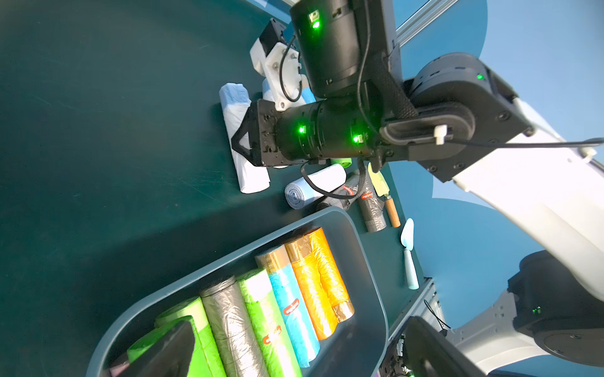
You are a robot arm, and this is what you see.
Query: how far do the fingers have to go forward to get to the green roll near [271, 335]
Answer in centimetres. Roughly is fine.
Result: about 9 centimetres
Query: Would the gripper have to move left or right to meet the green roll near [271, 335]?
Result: left
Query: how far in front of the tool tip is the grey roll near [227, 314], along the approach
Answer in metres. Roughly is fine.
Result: about 0.09 metres
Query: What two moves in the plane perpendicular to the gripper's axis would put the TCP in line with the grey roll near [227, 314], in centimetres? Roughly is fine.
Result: 7 centimetres to the left, 11 centimetres down
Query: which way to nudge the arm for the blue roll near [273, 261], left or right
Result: left
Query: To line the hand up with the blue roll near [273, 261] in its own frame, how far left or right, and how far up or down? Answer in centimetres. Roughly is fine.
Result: 3 centimetres to the left, 10 centimetres down
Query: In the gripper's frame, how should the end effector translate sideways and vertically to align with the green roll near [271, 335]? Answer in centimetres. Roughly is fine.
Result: 3 centimetres to the left, 15 centimetres down
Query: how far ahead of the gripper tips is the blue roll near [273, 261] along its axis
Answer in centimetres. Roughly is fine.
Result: about 15 centimetres
